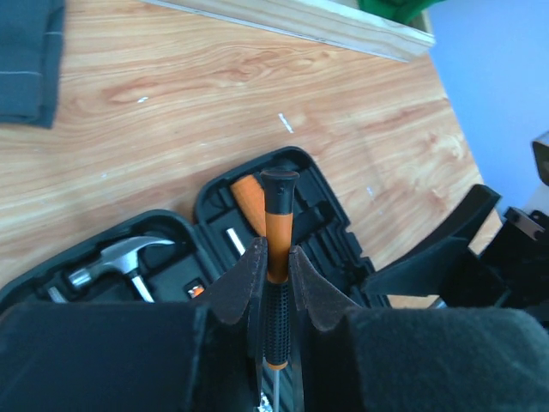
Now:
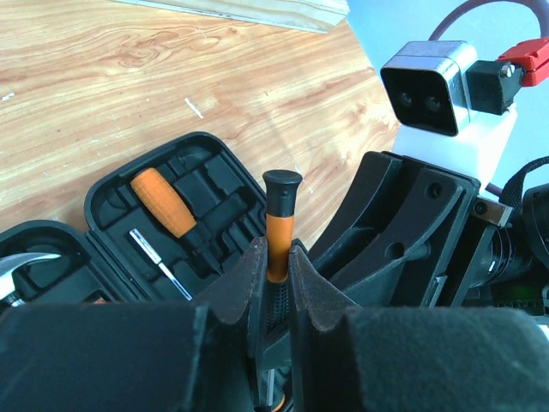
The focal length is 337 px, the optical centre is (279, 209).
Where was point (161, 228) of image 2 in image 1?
[251, 230]
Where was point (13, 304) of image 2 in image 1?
[132, 279]
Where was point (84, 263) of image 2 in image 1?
[190, 252]
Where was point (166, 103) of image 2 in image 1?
[263, 116]
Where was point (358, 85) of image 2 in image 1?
[432, 115]
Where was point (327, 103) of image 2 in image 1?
[402, 129]
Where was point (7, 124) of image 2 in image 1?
[139, 123]
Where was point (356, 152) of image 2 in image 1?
[424, 180]
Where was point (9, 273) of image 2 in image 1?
[134, 252]
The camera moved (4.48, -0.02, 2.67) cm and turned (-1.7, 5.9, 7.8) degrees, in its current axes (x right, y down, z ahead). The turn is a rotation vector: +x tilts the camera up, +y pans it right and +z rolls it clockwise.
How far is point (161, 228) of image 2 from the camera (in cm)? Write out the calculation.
Same point in image 1: (251, 230)
Lens distortion: small
With the camera's turn undone = (251, 230) rotated by (1.7, -5.9, -7.8) degrees = (218, 226)
Disparity in x = 218 − 161 = 57 px
Pixels from centre = 218 − 279 = -61 px
Depth = (focal length × move right − pixels from centre × move ahead) ÷ disparity = (337 × 4.48 − (-61) × 2.67) ÷ 57 = (1509.76 − (-162.87)) ÷ 57 = 1672.63 ÷ 57 = 29.3 cm
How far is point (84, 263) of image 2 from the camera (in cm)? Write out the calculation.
Same point in image 1: (190, 252)
Lens distortion: small
With the camera's turn undone = (190, 252) rotated by (1.7, -5.9, -7.8) degrees = (159, 258)
Disparity in x = 159 − 84 = 75 px
Pixels from centre = 159 − 279 = -120 px
Depth = (focal length × move right − pixels from centre × move ahead) ÷ disparity = (337 × 4.48 − (-120) × 2.67) ÷ 75 = (1509.76 − (-320.4)) ÷ 75 = 1830.16 ÷ 75 = 24.4 cm
